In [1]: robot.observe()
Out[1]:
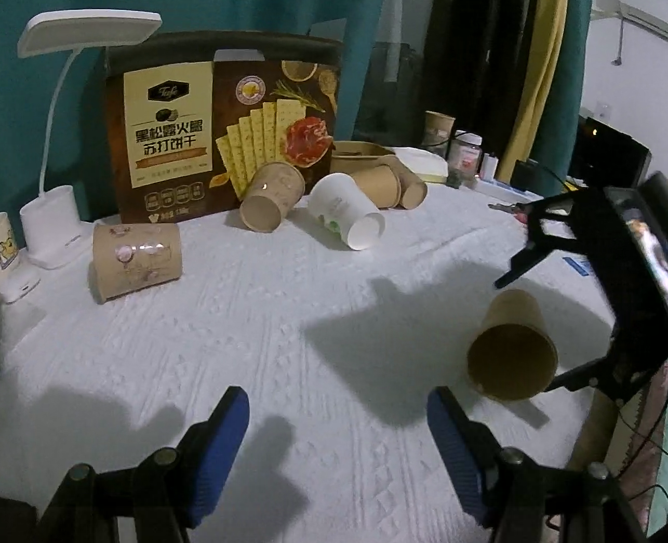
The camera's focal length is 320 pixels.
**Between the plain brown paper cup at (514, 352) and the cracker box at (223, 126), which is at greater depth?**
The cracker box is deeper.

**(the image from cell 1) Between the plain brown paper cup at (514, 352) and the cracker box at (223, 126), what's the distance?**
About 41.4 cm.

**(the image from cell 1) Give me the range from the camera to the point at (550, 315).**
It's 32.0 cm away.

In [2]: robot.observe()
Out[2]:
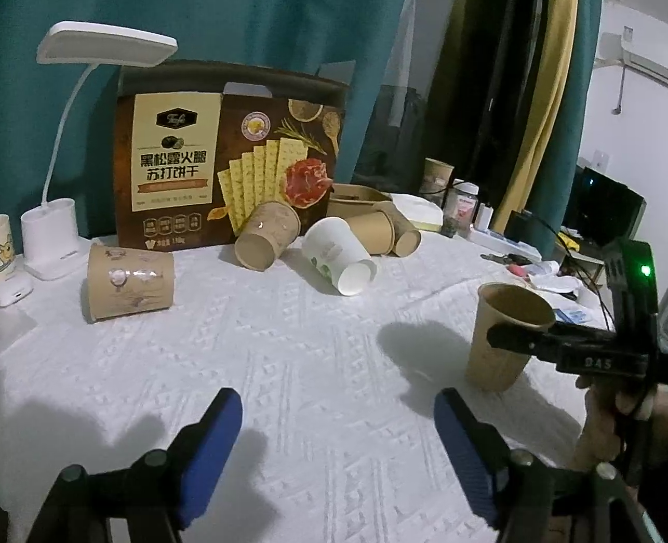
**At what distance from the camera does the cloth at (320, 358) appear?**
27.9 cm or so.

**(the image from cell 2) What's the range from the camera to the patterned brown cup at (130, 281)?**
24.4 cm from the camera.

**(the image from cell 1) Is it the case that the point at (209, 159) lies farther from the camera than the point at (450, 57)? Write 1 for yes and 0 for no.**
0

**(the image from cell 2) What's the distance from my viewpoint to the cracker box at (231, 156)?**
About 39.0 cm from the camera.

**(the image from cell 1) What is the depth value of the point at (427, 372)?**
I'd estimate 23.8 cm.

